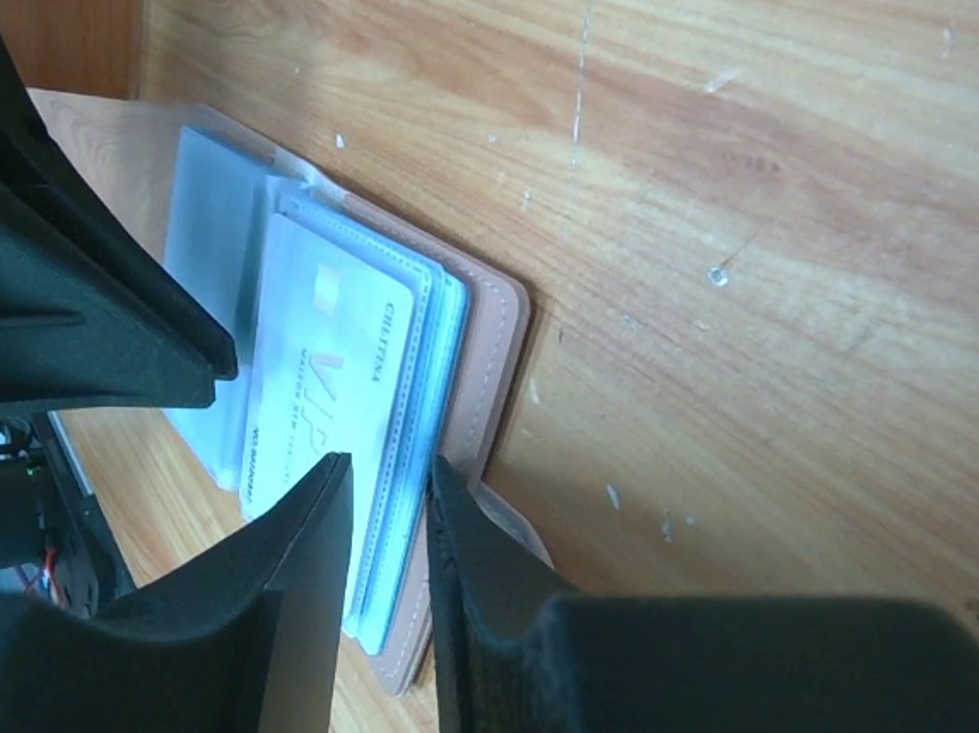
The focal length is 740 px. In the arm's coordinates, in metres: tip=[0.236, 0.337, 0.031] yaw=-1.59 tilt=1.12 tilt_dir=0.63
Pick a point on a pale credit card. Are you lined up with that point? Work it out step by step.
Pale credit card: pixel (337, 310)
Spot straight below the gripper: (410, 467)
Error right in the image ≈ -0.021 m
Error up in the image ≈ 0.034 m
Image right, in the arm's axes = (cos(yaw), sin(yaw)) = (cos(-1.59), sin(-1.59)) = (-0.019, -1.000)
Image up, in the arm's axes = (-sin(yaw), cos(yaw)) = (1.000, -0.019)
Move = error right · image right + error up · image up = -0.021 · (-0.019, -1.000) + 0.034 · (1.000, -0.019) = (0.034, 0.020) m
Target = tip + move = (0.236, 0.337) + (0.034, 0.020) = (0.270, 0.357) m
Distance to move = √(0.034² + 0.020²) = 0.039 m
Lined up (within 0.02 m)? 0.039 ≥ 0.02, so no
